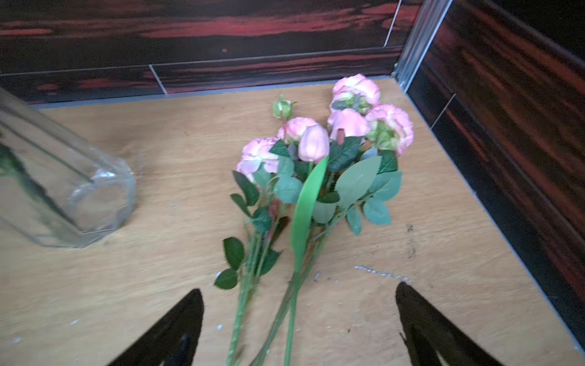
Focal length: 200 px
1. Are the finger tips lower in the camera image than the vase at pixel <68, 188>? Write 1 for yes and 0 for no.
1
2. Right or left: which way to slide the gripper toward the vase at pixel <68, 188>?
left
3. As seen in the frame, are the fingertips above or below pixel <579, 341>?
above
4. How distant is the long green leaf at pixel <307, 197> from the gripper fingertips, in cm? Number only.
11.2
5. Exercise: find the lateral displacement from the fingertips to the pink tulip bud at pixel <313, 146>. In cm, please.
right: 1.8
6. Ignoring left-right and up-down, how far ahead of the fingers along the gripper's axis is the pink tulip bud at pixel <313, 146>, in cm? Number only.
15.6
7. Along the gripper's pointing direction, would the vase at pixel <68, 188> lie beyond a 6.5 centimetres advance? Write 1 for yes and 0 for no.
1
